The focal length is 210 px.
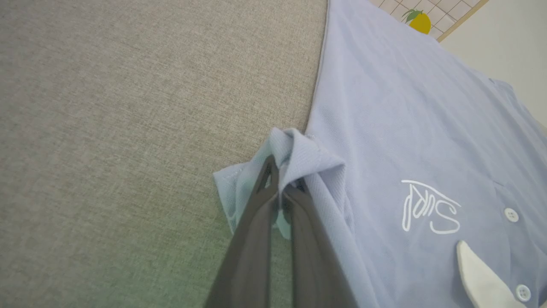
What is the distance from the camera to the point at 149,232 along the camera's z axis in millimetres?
102

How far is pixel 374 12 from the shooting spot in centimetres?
28.6

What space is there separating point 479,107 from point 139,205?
0.382 m

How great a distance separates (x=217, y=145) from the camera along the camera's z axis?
0.127 m

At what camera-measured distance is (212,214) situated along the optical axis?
113mm

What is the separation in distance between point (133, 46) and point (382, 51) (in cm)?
24.1

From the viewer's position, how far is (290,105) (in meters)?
0.156

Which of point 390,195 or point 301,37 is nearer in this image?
point 390,195

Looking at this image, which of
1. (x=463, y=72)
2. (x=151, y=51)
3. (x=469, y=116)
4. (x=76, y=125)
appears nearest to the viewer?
(x=76, y=125)

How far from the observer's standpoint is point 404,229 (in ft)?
0.478

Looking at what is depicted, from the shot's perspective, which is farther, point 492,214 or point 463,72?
point 463,72

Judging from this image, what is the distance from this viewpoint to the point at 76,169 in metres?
0.102

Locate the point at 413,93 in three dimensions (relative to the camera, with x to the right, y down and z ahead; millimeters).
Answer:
(147, -54, 214)

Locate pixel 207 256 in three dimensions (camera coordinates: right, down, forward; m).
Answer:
(-0.034, 0.057, 0.106)

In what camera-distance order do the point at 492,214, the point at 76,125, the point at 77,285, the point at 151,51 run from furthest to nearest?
the point at 492,214 > the point at 151,51 > the point at 76,125 > the point at 77,285

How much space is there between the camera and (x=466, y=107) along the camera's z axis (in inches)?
9.68

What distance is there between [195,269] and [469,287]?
0.604ft

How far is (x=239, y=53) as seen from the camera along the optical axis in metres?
0.160

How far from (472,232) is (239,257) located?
0.214m

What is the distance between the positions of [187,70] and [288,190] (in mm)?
111

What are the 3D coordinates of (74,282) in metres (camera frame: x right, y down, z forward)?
(-0.089, 0.062, 0.087)

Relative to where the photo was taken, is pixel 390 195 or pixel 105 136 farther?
pixel 390 195

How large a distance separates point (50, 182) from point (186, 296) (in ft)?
0.287
